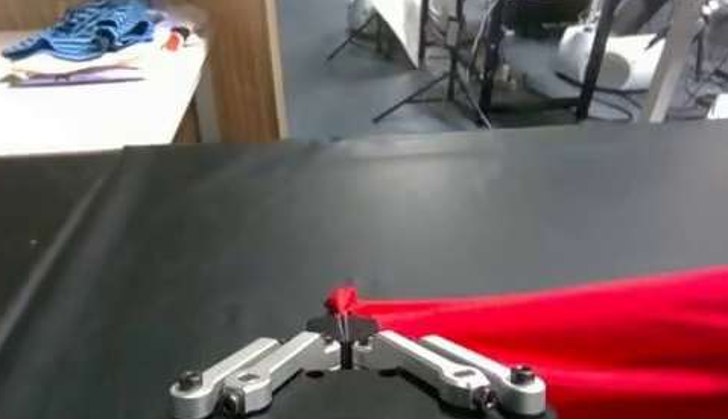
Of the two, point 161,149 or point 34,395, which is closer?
point 34,395

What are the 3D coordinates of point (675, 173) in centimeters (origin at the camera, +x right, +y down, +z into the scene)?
(29.4, -3.4, 49.6)

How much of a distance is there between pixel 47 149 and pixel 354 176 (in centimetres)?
36.1

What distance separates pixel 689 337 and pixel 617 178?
245 millimetres

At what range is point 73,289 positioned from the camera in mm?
349

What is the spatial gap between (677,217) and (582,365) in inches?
9.11

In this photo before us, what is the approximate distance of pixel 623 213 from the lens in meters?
0.44

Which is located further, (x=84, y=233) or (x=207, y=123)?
(x=207, y=123)

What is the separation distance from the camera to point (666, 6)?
2.68 meters

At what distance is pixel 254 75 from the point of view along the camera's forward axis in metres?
0.97

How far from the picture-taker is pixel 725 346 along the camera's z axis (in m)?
0.27

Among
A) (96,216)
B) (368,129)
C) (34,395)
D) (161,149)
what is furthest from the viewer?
(368,129)

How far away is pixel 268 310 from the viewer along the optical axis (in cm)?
33.8

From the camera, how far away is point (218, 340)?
1.030ft

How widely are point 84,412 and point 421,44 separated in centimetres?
314.9

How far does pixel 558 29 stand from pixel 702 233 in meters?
3.73

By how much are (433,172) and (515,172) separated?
7.8 centimetres

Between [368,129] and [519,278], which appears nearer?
[519,278]

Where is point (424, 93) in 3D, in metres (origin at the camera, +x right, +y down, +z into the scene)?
(0.318, -0.622, 2.704)

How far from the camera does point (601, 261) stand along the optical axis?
0.39 m

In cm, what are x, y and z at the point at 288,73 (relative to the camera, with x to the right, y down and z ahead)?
(-47.3, -83.8, 304.1)

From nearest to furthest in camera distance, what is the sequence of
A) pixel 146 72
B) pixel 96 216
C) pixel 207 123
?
pixel 96 216, pixel 146 72, pixel 207 123

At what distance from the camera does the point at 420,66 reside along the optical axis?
3.10m
